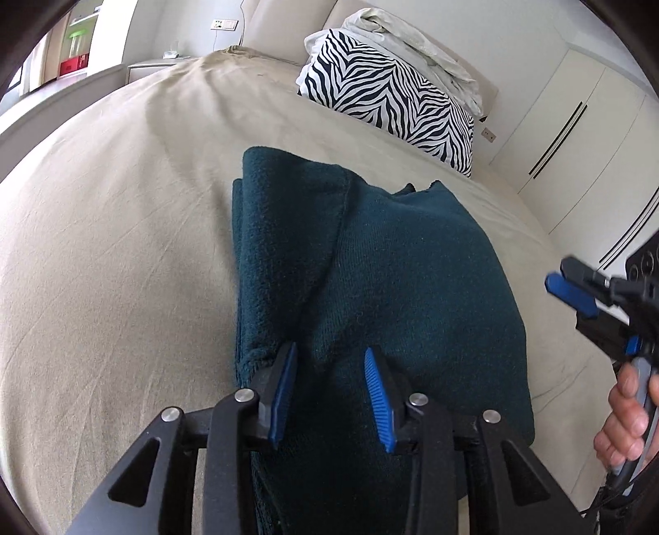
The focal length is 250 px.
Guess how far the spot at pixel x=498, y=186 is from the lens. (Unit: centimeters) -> 84.0 centimeters
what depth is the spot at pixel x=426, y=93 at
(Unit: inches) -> 21.4 inches
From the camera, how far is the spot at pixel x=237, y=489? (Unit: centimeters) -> 4.0 centimeters
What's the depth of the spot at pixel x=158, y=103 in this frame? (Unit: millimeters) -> 228 millimeters
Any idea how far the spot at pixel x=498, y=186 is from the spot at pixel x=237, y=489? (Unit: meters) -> 1.186 meters
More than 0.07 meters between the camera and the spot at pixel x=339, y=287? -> Yes
